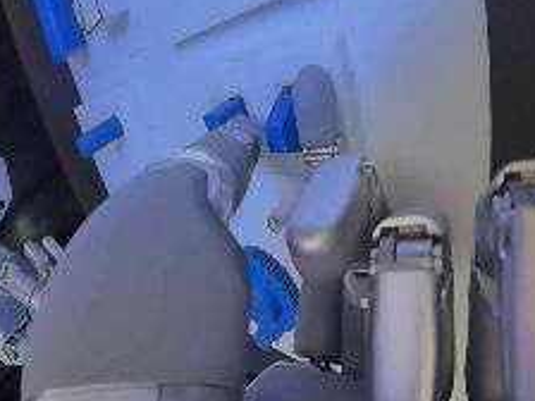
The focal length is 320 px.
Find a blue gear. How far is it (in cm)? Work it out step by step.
Position in the image: (271, 287)
Edge pixels: (269, 254), (278, 337)
Size in pixels = √((278 − 269)² + (337 − 254)²) = 83 px
Actual size ≈ 5.4 cm
Depth = focal length × actual size ÷ size in pixels = 320 × 5.4 ÷ 83 = 20.8 cm
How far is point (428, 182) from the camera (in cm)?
12.2
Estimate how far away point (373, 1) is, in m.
0.104
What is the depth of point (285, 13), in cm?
12.7
